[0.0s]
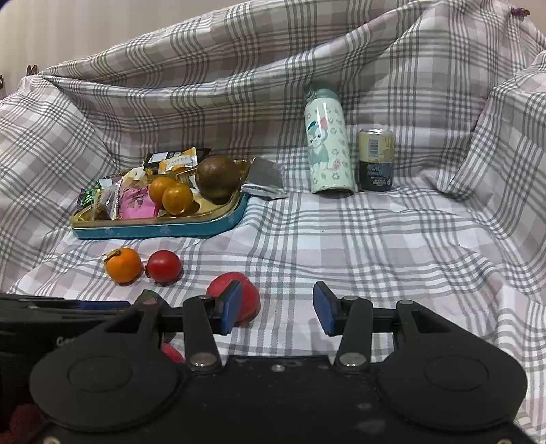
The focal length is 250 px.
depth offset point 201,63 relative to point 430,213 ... 9.2 centimeters
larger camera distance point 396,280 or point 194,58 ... point 194,58
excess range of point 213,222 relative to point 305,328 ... 10.4 centimeters
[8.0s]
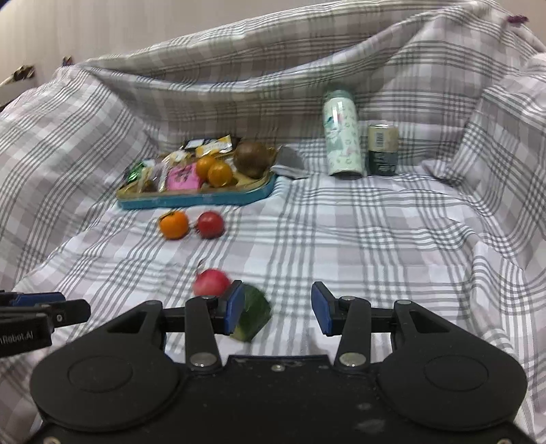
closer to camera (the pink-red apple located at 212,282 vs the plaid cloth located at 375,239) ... the pink-red apple
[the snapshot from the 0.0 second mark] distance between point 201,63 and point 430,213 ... 44.9 centimeters
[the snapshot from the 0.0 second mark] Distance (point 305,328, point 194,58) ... 45.6 centimeters
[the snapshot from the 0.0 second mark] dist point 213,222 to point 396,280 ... 20.8 centimeters
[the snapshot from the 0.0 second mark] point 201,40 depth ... 32.8 centimeters
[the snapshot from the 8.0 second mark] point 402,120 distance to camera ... 41.8 centimeters
